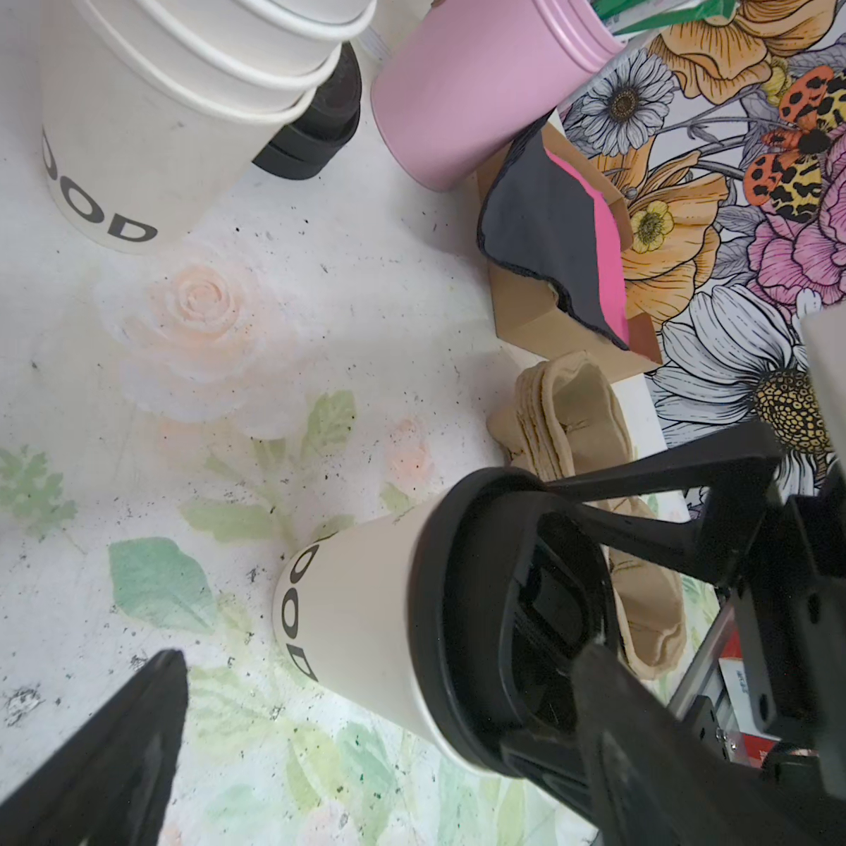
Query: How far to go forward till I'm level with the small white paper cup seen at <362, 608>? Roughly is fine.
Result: 0.06 m.
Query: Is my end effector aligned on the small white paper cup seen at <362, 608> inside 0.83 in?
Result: No.
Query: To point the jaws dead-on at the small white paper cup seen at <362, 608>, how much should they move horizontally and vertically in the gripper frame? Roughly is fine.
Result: 0.01 m left, then 0.05 m down.
